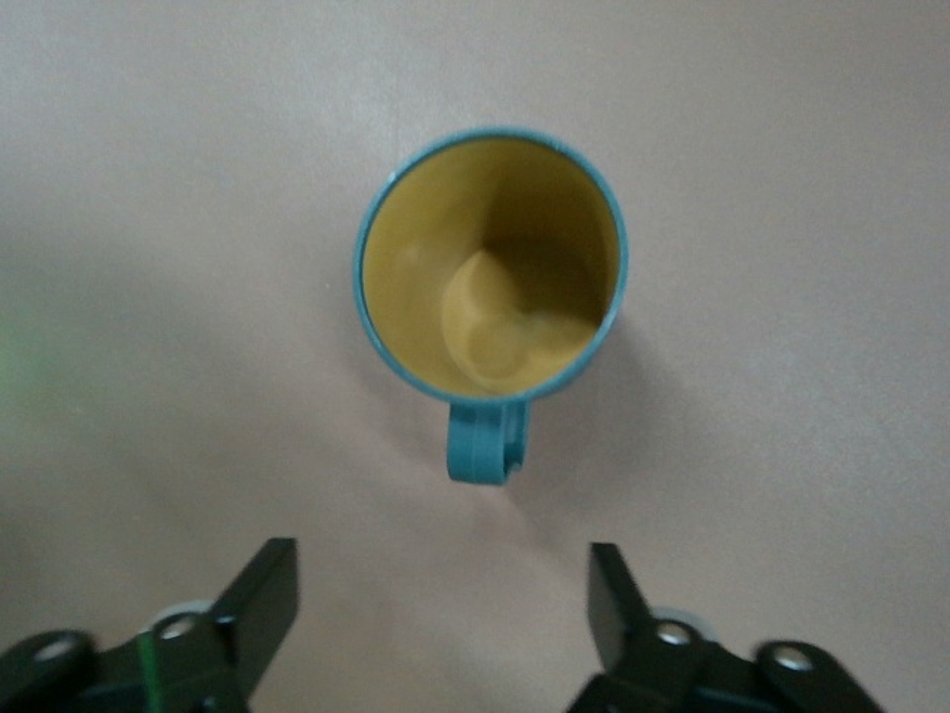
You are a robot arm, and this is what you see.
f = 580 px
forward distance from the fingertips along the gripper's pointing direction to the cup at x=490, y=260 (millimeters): 107
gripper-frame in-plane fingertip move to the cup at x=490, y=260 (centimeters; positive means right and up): 1.5, 10.0
